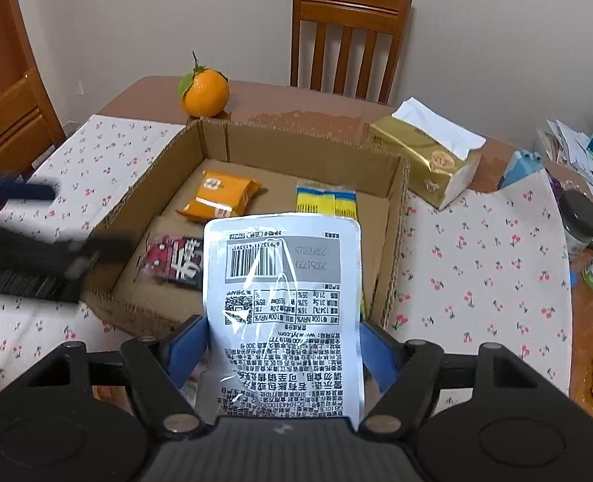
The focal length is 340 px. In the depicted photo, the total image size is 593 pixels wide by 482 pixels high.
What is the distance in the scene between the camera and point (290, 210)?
0.380 m

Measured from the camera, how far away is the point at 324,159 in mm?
387

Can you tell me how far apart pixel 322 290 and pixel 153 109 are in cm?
54.4

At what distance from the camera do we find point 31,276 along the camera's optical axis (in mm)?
110

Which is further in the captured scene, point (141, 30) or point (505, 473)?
point (141, 30)

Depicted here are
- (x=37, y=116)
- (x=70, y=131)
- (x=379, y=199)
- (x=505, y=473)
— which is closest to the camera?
(x=505, y=473)

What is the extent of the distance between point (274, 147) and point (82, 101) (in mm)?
1850

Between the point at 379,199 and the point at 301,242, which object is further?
the point at 379,199

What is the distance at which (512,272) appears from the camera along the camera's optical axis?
0.353m

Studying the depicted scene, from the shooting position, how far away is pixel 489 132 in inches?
44.90

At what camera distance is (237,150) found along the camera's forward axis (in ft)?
1.349

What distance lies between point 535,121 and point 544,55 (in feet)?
0.897

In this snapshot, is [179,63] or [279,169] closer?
[279,169]

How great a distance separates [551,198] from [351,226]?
0.347 metres

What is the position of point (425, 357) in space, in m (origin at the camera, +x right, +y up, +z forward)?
(0.035, -0.031, 0.084)

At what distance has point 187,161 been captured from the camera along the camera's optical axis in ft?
1.281

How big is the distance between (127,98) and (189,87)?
0.673 ft

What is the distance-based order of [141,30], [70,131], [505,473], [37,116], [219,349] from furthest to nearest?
1. [70,131]
2. [141,30]
3. [37,116]
4. [219,349]
5. [505,473]

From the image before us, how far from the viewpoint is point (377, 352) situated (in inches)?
4.41

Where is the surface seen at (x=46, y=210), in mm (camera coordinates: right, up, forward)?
(-348, 44, 383)

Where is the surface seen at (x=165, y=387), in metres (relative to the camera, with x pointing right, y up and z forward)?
(-0.029, -0.033, 0.067)

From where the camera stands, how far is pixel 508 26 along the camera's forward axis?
81.1 cm

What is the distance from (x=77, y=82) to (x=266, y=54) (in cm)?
116.8
